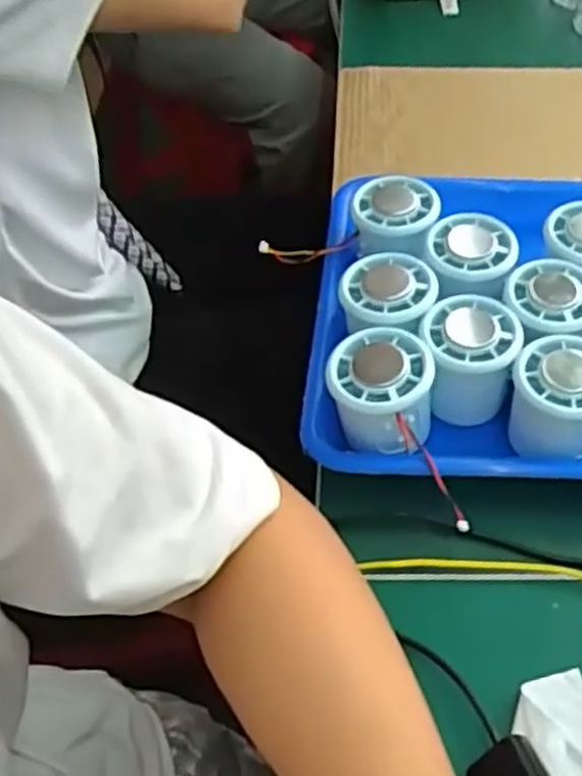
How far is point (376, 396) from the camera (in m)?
0.415
